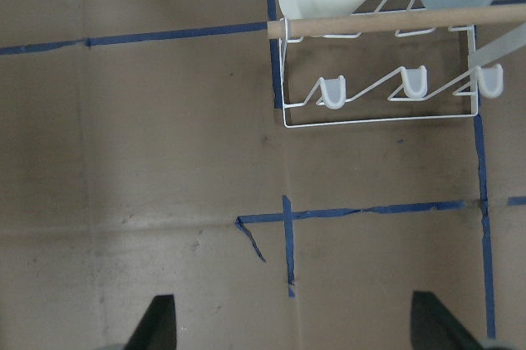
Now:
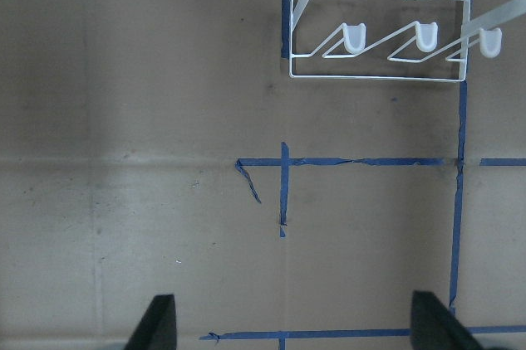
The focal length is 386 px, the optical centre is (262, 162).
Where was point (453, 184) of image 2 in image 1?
[478, 229]
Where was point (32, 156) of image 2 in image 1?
[34, 227]
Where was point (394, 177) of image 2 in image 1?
[409, 225]
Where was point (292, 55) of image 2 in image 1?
[284, 106]
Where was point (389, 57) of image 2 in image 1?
[389, 98]
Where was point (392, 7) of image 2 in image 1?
[388, 44]
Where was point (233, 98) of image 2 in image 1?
[228, 154]
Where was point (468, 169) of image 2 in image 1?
[494, 210]
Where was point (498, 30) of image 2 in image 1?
[498, 66]
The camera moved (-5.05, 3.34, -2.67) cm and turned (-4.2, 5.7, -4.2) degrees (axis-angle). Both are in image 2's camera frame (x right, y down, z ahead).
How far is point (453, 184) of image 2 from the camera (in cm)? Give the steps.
Match in image 1: (478, 229)
Lens distortion: small
Without the rotation = (478, 229) rotated by (4.2, -5.7, 4.2) degrees = (424, 211)
Shift in x = 424 - 453 = -29 px
Pixels from centre = 424 - 262 = 162 px
Depth = (focal length * move right - pixels from centre * move ahead) / shift = (386 * (-5.05) - 162 * (-2.67)) / (-29) = (-1949.3 - (-432.54)) / (-29) = -1516.76 / (-29) = 52.3 cm
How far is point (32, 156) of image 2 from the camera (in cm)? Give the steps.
Match in image 1: (34, 227)
Lens distortion: small
Without the rotation = (34, 227) rotated by (4.2, -5.7, 4.2) degrees = (-22, 182)
Shift in x = -22 - 32 = -54 px
Pixels from centre = -22 - 262 = -284 px
Depth = (focal length * move right - pixels from centre * move ahead) / shift = (386 * (-5.05) - (-284) * (-2.67)) / (-54) = (-1949.3 - 758.28) / (-54) = -2707.58 / (-54) = 50.1 cm
